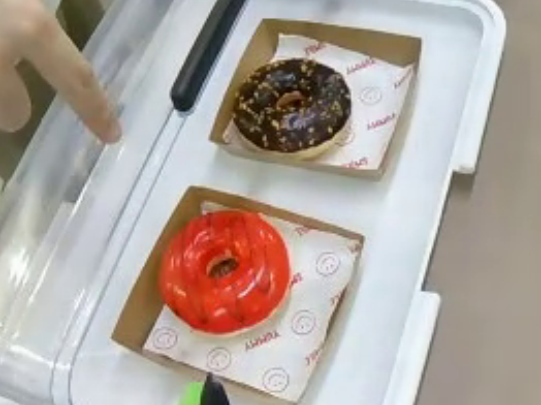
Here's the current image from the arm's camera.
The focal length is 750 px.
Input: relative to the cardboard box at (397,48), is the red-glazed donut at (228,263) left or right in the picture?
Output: left
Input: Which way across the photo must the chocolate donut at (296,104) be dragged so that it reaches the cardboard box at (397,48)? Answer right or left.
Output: right
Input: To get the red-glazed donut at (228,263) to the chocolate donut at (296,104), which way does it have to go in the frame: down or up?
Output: up
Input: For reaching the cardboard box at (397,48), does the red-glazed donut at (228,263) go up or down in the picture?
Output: up
